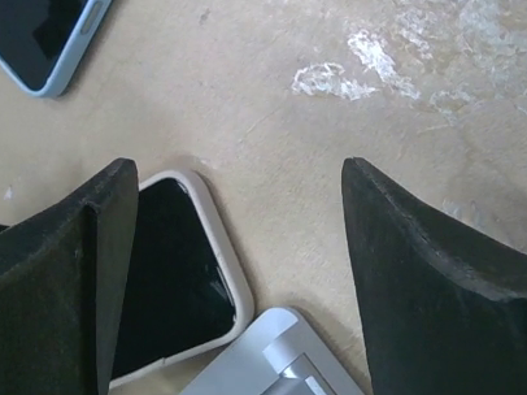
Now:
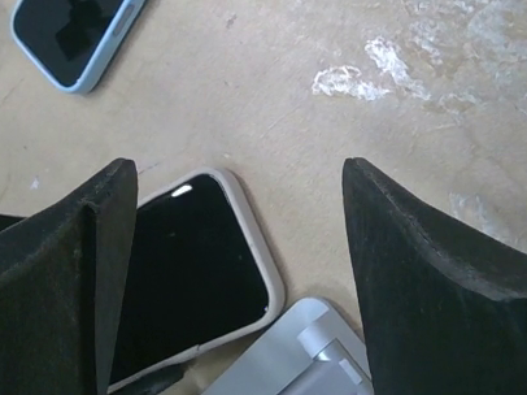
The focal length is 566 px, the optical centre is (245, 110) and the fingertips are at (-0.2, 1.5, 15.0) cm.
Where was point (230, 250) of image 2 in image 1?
[195, 260]
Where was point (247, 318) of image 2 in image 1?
[213, 332]
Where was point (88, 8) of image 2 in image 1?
[68, 3]
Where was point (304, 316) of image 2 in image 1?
[271, 329]
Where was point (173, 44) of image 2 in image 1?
[144, 43]
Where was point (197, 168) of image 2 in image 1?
[162, 173]
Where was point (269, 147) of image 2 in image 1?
[248, 152]
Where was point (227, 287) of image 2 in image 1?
[191, 300]
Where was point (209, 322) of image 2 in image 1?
[173, 336]
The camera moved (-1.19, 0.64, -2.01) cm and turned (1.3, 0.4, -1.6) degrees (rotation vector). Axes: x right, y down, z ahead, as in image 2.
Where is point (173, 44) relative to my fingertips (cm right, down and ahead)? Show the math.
Match in image 1: (144, 43)
Lens distortion: small
Corrected for the turn = (144, 43) rotated by (-1.3, -0.4, 1.6) degrees = (142, 53)
Parallax in x = 142 - 173 = -31 px
Pixels from centre = 142 - 245 = -103 px
Depth = (focal length * move right - pixels from centre * move ahead) / parallax = (566 * (-1.19) - (-103) * (-2.01)) / (-31) = (-673.54 - 207.03) / (-31) = -880.57 / (-31) = 28.4 cm
Right of the camera = (x - centre x) * depth / focal length = (173 - 245) * 28.4 / 566 = -3.6 cm
Down from the camera = (y - centre y) * depth / focal length = (44 - 110) * 28.4 / 566 = -3.3 cm
Offset = (right, down, depth) - fingertips = (-3.6, -3.3, 28.4) - (-0.2, 1.5, 15.0) = (-3.4, -4.8, 13.4) cm
Is that point where the fingertips would close? no
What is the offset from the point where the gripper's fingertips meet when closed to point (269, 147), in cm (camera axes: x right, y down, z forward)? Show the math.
Match in image 1: (248, 152)
Lens distortion: small
Corrected for the turn = (248, 152) rotated by (-1.3, -0.4, 1.6) degrees = (243, 165)
Parallax in x = 243 - 269 = -26 px
Pixels from centre = 243 - 245 = -2 px
Depth = (focal length * move right - pixels from centre * move ahead) / parallax = (566 * (-1.19) - (-2) * (-2.01)) / (-26) = (-673.54 - 4.02) / (-26) = -677.56 / (-26) = 26.1 cm
Right of the camera = (x - centre x) * depth / focal length = (269 - 245) * 26.1 / 566 = 1.1 cm
Down from the camera = (y - centre y) * depth / focal length = (147 - 110) * 26.1 / 566 = 1.7 cm
Offset = (right, down, depth) - fingertips = (1.1, 1.7, 26.1) - (-0.2, 1.5, 15.0) = (1.3, 0.2, 11.1) cm
Is that point where the fingertips would close? no
